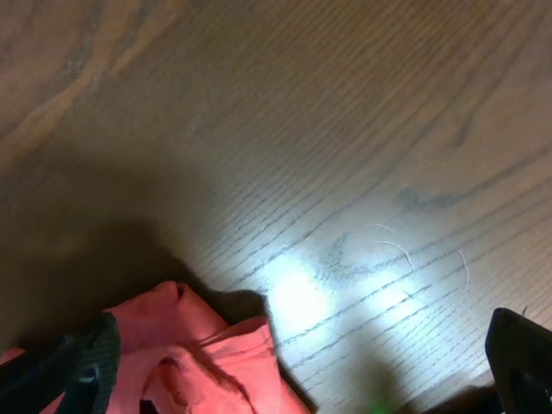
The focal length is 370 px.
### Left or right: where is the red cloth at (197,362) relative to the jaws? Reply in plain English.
Compared with the jaws, the red cloth at (197,362) is off to the left.

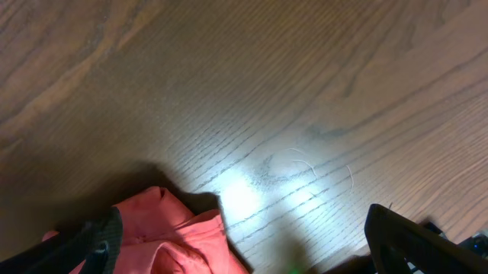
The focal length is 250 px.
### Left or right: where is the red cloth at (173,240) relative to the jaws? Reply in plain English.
Compared with the jaws, the red cloth at (173,240) is off to the left.

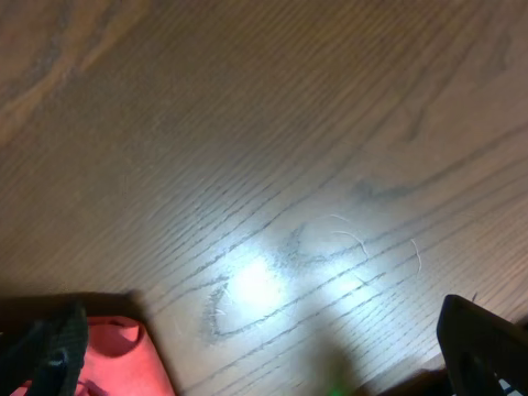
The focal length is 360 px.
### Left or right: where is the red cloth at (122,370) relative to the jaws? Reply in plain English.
Compared with the jaws, the red cloth at (122,370) is off to the left.

